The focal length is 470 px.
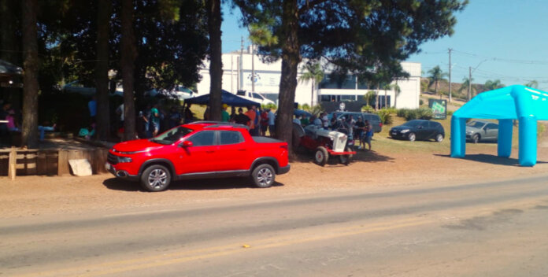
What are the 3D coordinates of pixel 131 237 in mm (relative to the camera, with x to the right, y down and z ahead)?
(-2300, 1590, 7562)

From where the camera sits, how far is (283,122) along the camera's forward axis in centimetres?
1886

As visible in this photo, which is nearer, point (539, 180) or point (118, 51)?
point (539, 180)

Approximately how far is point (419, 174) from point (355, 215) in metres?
9.49

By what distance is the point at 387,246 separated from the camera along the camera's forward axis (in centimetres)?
732

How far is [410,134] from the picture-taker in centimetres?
3106

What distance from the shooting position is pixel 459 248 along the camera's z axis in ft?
23.9

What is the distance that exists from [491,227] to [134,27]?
1843cm

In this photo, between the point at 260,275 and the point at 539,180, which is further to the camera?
the point at 539,180

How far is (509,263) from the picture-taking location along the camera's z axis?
21.6 ft

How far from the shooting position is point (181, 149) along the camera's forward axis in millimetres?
12156

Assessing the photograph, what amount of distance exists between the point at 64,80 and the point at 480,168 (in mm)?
26002

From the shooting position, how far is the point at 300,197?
484 inches

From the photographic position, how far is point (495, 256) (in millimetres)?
6914

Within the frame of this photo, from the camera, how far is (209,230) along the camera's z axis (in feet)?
26.6

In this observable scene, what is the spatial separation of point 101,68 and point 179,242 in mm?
12381

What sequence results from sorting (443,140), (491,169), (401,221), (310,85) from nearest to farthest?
(401,221)
(491,169)
(443,140)
(310,85)

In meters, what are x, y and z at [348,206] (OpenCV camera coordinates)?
(1.72, 1.57, 10.85)

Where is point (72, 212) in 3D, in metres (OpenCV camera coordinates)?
(-4.11, 1.51, 9.55)

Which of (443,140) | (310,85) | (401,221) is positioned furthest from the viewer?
(310,85)

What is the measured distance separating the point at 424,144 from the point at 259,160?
19.3 meters

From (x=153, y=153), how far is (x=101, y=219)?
3.11m

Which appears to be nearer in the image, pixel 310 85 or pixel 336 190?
pixel 336 190
